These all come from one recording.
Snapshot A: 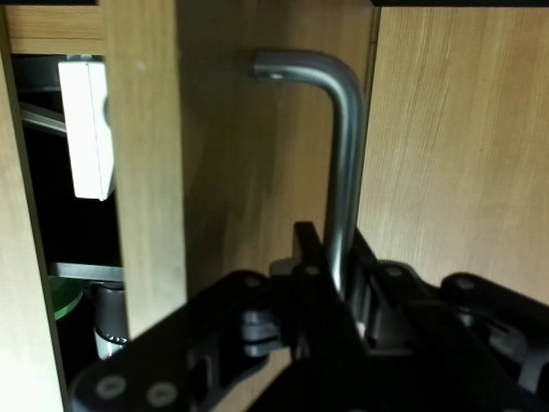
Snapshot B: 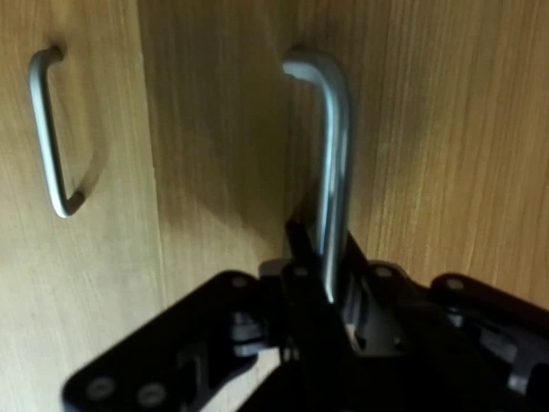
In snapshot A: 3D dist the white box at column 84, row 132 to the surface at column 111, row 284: 23.7 cm
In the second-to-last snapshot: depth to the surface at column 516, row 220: 52.9 cm
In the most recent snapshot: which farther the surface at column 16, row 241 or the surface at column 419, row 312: The surface at column 16, row 241
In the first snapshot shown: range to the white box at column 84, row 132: 53.0 cm
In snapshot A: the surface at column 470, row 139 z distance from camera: 49.9 cm
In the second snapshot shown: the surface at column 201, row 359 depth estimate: 10.0 cm
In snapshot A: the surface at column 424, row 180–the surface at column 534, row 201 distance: 13.1 cm
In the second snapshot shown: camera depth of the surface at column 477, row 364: 8.5 cm
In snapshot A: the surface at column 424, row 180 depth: 51.9 cm
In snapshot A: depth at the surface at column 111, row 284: 63.0 cm
